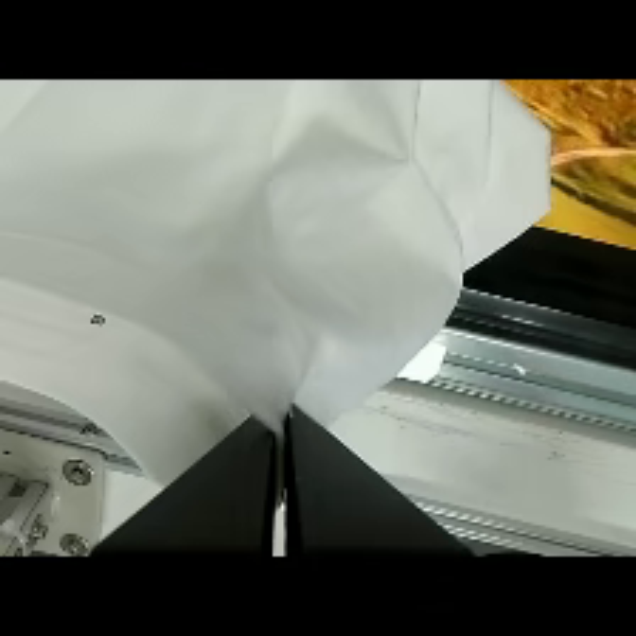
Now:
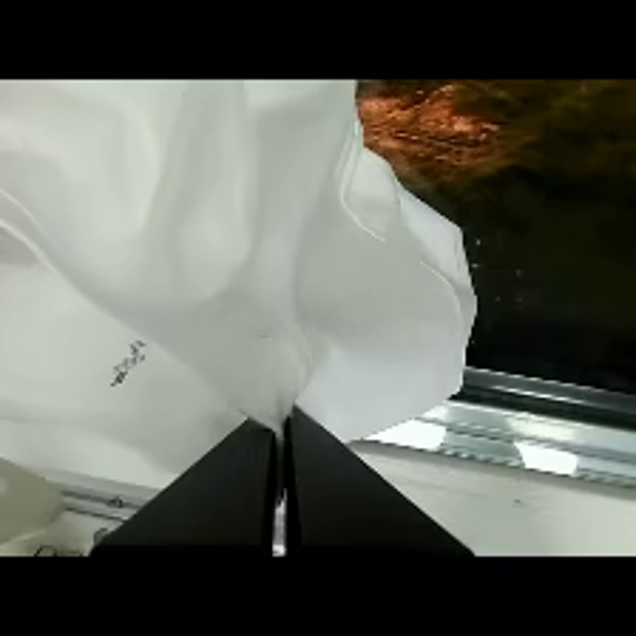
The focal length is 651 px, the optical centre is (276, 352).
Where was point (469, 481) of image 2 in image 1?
[500, 428]
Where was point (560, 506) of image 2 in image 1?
[598, 460]
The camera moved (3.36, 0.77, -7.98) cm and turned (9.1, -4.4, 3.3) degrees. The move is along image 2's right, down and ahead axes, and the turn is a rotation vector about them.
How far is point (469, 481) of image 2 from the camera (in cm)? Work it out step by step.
Same point in image 1: (500, 428)
Lens distortion: small
With the camera's turn undone = (500, 428) rotated by (-9.1, 4.4, -3.3) degrees = (573, 524)
Parallax in x = 573 - 469 = 104 px
Pixels from centre = 573 - 276 = 297 px
Depth = (focal length * move right - pixels from centre * move ahead) / parallax = (651 * 3.36 - 297 * (-7.98)) / 104 = (2187.36 - (-2370.06)) / 104 = 4557.42 / 104 = 43.8 cm
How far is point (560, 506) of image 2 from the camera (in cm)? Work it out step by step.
Same point in image 1: (598, 460)
Lens distortion: small
With the camera's turn undone = (598, 460) rotated by (-9.1, 4.4, -3.3) degrees = (687, 555)
Parallax in x = 687 - 560 = 127 px
Pixels from centre = 687 - 276 = 411 px
Depth = (focal length * move right - pixels from centre * move ahead) / parallax = (651 * 3.36 - 411 * (-7.98)) / 127 = (2187.36 - (-3279.78)) / 127 = 5467.14 / 127 = 43.0 cm
